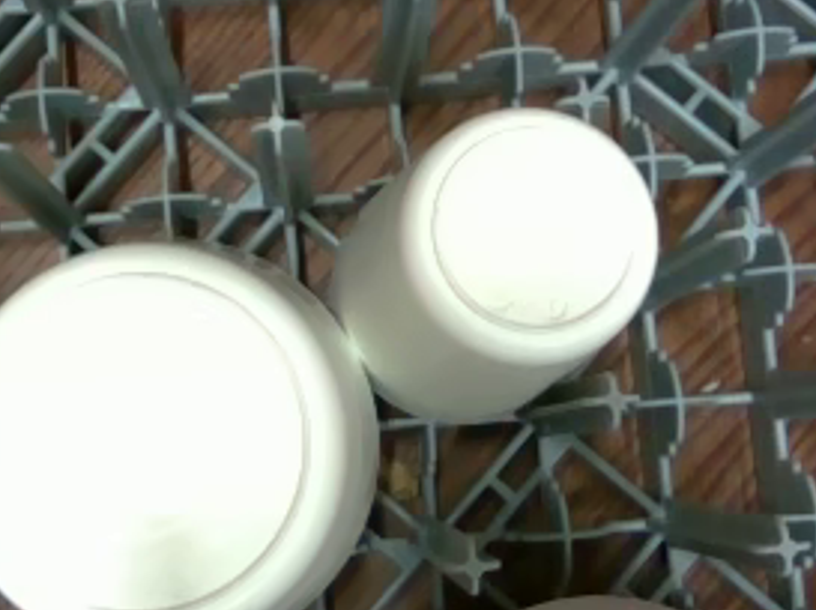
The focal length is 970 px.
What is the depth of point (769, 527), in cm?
25.1
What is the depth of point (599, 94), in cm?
31.8
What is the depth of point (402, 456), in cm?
31.3
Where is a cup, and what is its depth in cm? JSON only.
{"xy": [506, 264], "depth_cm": 21.2}
